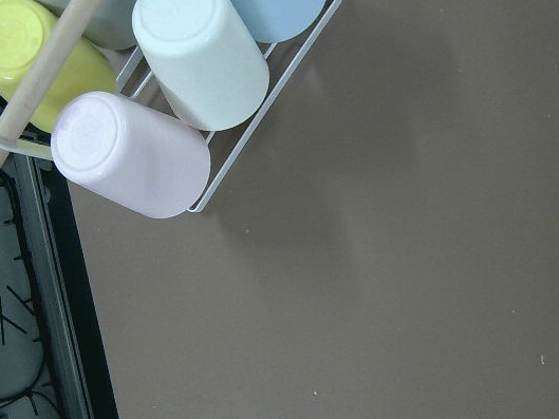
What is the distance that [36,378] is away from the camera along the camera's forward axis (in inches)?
50.61

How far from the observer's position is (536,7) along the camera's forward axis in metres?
0.388

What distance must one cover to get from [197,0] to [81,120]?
0.316 feet

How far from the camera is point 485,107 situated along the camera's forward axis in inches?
15.57

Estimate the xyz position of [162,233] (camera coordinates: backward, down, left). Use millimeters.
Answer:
(-459, 23, 108)

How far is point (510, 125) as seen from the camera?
0.391 m

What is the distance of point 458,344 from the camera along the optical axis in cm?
39.6

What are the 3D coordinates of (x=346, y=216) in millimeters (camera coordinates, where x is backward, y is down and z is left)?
(-420, 6, -57)

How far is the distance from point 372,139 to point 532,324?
19.9 centimetres

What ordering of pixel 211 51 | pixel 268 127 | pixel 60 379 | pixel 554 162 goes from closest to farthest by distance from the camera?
pixel 211 51
pixel 554 162
pixel 268 127
pixel 60 379

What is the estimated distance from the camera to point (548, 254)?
38.1 cm

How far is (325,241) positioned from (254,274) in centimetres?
7.1

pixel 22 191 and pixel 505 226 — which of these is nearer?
pixel 505 226

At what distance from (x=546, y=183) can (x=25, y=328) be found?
1304mm

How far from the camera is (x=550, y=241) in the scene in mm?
382

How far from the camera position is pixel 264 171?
0.438m

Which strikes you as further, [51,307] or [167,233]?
[51,307]

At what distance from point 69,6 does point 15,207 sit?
3.853ft

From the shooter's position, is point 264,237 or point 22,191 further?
point 22,191

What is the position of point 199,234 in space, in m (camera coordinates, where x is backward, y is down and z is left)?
(-0.451, 0.023, 0.073)

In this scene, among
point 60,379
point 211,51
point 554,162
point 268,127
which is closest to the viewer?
point 211,51

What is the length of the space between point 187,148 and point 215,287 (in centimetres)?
15.6

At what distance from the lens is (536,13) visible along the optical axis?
388 millimetres
